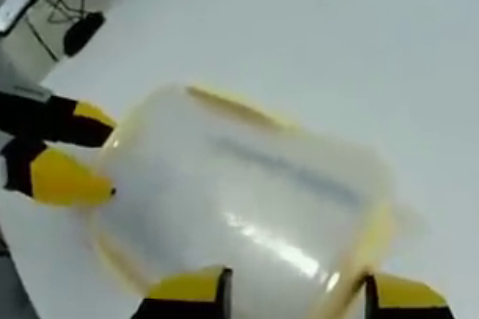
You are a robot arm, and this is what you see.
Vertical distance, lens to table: 19.7 cm.
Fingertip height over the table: 6.4 cm.
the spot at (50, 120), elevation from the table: 10.3 cm.
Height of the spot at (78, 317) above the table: 0.0 cm.
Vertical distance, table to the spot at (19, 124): 11.8 cm.
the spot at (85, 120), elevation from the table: 8.7 cm.
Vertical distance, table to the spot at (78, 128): 8.8 cm.
